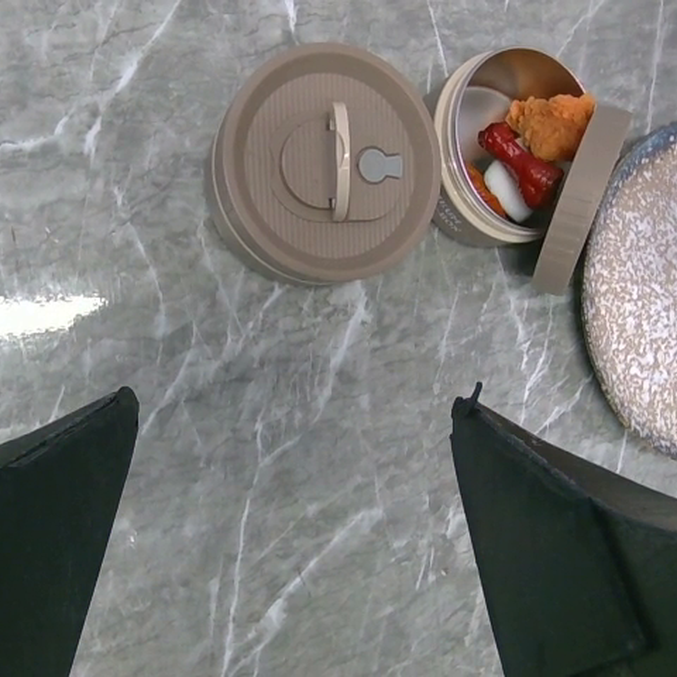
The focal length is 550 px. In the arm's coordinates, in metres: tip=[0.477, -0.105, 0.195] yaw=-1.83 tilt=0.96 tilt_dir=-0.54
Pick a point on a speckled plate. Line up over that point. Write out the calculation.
Speckled plate: pixel (674, 282)
Going straight down, the gripper lands at: (191, 380)
Offset right in the image ≈ 0.378 m
Offset up in the image ≈ 0.074 m
Image right, in the arm's axes = (cos(yaw), sin(yaw)) = (cos(-1.83), sin(-1.83)) = (-0.256, -0.967)
Image up, in the arm's axes = (-sin(yaw), cos(yaw)) = (0.967, -0.256)
Move = offset right × image right + offset up × image up = 0.378 × (-0.256, -0.967) + 0.074 × (0.967, -0.256) = (-0.025, -0.384) m
Target = tip + move = (0.477, -0.105) + (-0.025, -0.384) = (0.452, -0.489) m
Distance to move = √((-0.025)² + (-0.384)²) = 0.385 m
Lined up already (within 0.02 m)? 0.385 ≥ 0.02, so no
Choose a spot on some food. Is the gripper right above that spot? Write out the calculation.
Food: pixel (552, 123)
Going straight down, the gripper lands at: (191, 380)
Offset right in the image ≈ 0.204 m
Offset up in the image ≈ 0.156 m
Image right, in the arm's axes = (cos(yaw), sin(yaw)) = (cos(-1.83), sin(-1.83)) = (-0.256, -0.967)
Image up, in the arm's axes = (-sin(yaw), cos(yaw)) = (0.967, -0.256)
Move = offset right × image right + offset up × image up = 0.204 × (-0.256, -0.967) + 0.156 × (0.967, -0.256) = (0.099, -0.237) m
Target = tip + move = (0.477, -0.105) + (0.099, -0.237) = (0.576, -0.342) m
Distance to move = √(0.099² + (-0.237)²) = 0.257 m
Lined up (within 0.02 m)? 0.257 ≥ 0.02, so no
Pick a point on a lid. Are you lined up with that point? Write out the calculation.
Lid: pixel (326, 165)
Going straight down, the gripper lands at: (191, 380)
Offset right in the image ≈ 0.053 m
Offset up in the image ≈ 0.107 m
Image right, in the arm's axes = (cos(yaw), sin(yaw)) = (cos(-1.83), sin(-1.83)) = (-0.256, -0.967)
Image up, in the arm's axes = (-sin(yaw), cos(yaw)) = (0.967, -0.256)
Move = offset right × image right + offset up × image up = 0.053 × (-0.256, -0.967) + 0.107 × (0.967, -0.256) = (0.090, -0.079) m
Target = tip + move = (0.477, -0.105) + (0.090, -0.079) = (0.567, -0.184) m
Distance to move = √(0.090² + (-0.079)²) = 0.120 m
Lined up (within 0.02 m)? 0.120 ≥ 0.02, so no
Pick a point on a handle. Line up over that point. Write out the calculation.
Handle: pixel (339, 123)
Going straight down, the gripper lands at: (191, 380)
Offset right in the image ≈ 0.048 m
Offset up in the image ≈ 0.116 m
Image right, in the arm's axes = (cos(yaw), sin(yaw)) = (cos(-1.83), sin(-1.83)) = (-0.256, -0.967)
Image up, in the arm's axes = (-sin(yaw), cos(yaw)) = (0.967, -0.256)
Move = offset right × image right + offset up × image up = 0.048 × (-0.256, -0.967) + 0.116 × (0.967, -0.256) = (0.100, -0.076) m
Target = tip + move = (0.477, -0.105) + (0.100, -0.076) = (0.577, -0.181) m
Distance to move = √(0.100² + (-0.076)²) = 0.126 m
Lined up already (within 0.02 m)? 0.126 ≥ 0.02, so no
